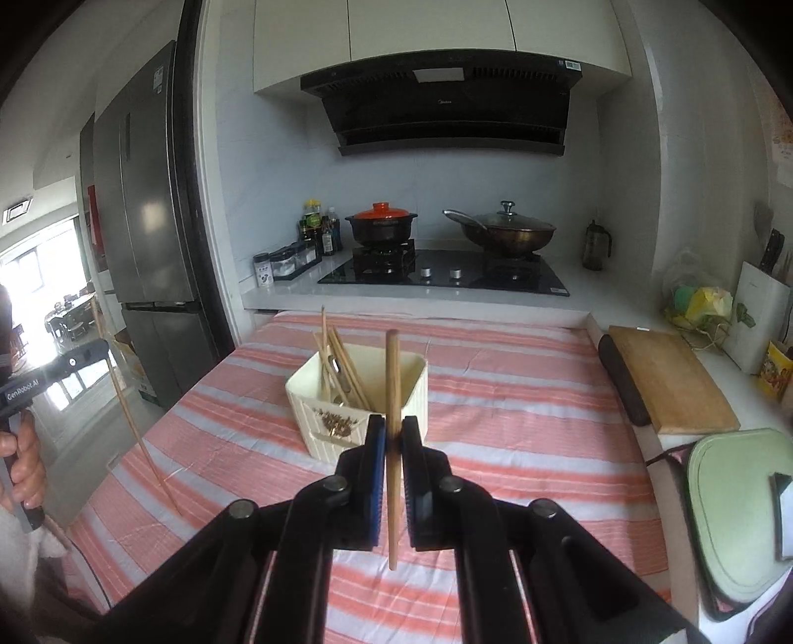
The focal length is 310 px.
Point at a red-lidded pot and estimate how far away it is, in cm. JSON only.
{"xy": [381, 223], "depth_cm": 92.5}
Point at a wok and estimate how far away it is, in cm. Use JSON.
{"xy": [500, 230], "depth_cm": 78.0}
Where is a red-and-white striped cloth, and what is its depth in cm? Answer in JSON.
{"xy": [520, 396], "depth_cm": 48.7}
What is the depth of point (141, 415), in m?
1.58
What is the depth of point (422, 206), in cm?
117.6
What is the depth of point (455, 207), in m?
1.14
